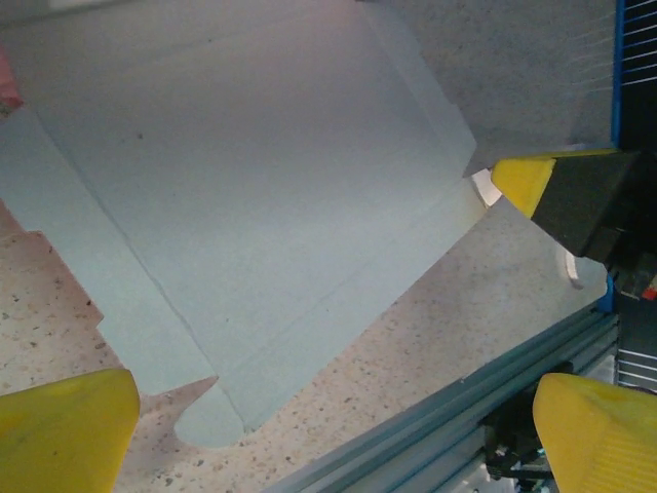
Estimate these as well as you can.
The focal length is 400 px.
<question>Compute the depth of the rail @ <462, 403> in camera coordinates. In cm, please.</question>
<answer>The rail @ <462, 403> has a depth from the camera of 37.3 centimeters.</answer>
<question>Okay, how far behind the box @ <258, 186> does point <561, 250> sit (cm)?</question>
<answer>From the viewpoint, point <561, 250> is farther than the box @ <258, 186> by approximately 28.3 centimeters.</answer>
<question>If I'm looking through this camera, how far away is point <386, 72> (cm)?</question>
<answer>From the lens, point <386, 72> is about 25.7 centimeters away.</answer>
<question>Find the depth of point <432, 217>. In cm, please.</question>
<answer>The distance from the camera to point <432, 217> is 24.2 centimeters.</answer>
<question>Is the camera closer to point <275, 198> than to point <540, 271>?</question>
<answer>Yes.</answer>
<question>i need the depth for point <127, 209>
In cm, please.</question>
<answer>By my estimate, point <127, 209> is 17.2 centimeters from the camera.</answer>
<question>Any idea how far the box @ <258, 186> is from point <386, 72> (cm)?</question>
<answer>The real-world distance between the box @ <258, 186> and point <386, 72> is approximately 12.1 centimeters.</answer>
<question>Guess how far point <188, 82> is from the lens. In cm, please.</question>
<answer>In this image, the depth of point <188, 82> is roughly 19.1 centimeters.</answer>
